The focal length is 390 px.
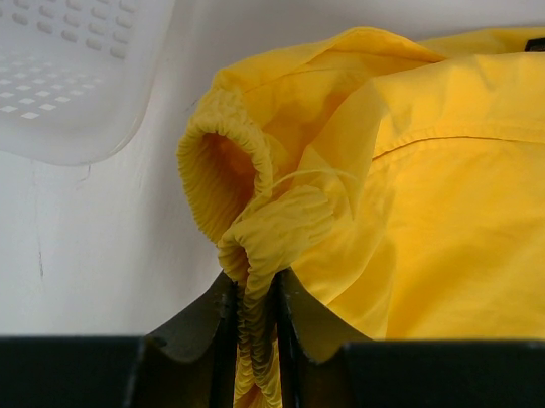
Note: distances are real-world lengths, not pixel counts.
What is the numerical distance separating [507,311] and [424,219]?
0.324 feet

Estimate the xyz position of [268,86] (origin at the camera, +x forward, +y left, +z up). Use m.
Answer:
(0.190, 0.001, 0.057)

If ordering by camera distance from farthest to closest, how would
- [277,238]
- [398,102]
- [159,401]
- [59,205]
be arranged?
[59,205], [398,102], [277,238], [159,401]

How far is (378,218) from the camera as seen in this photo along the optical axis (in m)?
0.232

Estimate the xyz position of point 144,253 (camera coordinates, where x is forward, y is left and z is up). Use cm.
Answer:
(28.5, 9.4, -3.7)

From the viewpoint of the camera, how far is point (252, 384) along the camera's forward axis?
12.6cm

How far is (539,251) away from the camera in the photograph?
26.3 cm

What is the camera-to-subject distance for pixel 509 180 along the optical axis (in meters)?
0.247

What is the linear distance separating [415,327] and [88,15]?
28.8cm

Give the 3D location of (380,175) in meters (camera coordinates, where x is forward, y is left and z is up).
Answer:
(0.228, -0.064, 0.016)

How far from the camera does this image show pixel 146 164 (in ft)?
0.865

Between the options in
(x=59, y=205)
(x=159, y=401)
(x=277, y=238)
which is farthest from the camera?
(x=59, y=205)

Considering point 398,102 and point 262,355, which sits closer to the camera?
point 262,355

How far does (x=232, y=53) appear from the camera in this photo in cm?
24.3

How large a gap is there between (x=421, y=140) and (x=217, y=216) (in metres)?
0.144

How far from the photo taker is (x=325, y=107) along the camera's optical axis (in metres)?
0.204

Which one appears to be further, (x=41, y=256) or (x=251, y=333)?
(x=41, y=256)

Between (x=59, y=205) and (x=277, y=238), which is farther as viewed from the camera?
(x=59, y=205)

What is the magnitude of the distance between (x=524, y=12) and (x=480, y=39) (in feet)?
0.141

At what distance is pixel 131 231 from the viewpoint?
280 millimetres

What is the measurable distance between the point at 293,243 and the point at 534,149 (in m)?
0.201

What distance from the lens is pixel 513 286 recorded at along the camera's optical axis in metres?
0.270

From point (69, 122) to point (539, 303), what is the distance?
31.6 centimetres
